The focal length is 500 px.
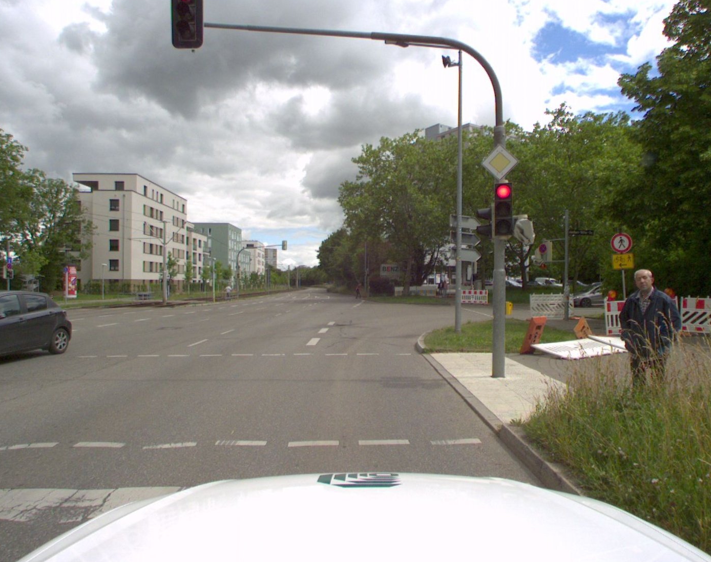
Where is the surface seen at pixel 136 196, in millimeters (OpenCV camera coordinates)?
(-32445, -12242, 73023)

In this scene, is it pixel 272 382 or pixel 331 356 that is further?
pixel 331 356

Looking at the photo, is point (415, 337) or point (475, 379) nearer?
point (475, 379)

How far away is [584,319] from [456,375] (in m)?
5.07

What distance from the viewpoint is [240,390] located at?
7343 millimetres

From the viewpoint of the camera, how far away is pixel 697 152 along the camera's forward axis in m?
14.2

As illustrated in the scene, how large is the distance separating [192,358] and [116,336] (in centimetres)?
639

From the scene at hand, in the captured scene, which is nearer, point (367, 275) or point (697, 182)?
point (697, 182)

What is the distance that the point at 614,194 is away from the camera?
15.8 metres

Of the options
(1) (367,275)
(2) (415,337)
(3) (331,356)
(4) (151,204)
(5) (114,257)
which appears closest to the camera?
(3) (331,356)

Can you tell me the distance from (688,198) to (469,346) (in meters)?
11.2

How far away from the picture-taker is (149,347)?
12.6 m

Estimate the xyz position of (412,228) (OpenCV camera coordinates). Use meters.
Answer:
(5.25, -4.83, 47.04)

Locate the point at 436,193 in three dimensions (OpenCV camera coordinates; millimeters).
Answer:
(7238, -7819, 45232)

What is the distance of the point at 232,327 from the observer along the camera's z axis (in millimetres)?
17733

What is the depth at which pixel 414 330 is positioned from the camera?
53.5 ft

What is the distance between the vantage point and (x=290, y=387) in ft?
24.7

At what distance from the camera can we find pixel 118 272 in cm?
7114

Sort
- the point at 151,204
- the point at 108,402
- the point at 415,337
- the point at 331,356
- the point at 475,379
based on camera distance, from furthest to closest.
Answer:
the point at 151,204, the point at 415,337, the point at 331,356, the point at 475,379, the point at 108,402

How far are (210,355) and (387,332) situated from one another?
622cm

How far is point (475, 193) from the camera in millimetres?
39743

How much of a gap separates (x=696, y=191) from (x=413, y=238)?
30.7 meters

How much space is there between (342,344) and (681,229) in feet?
48.7
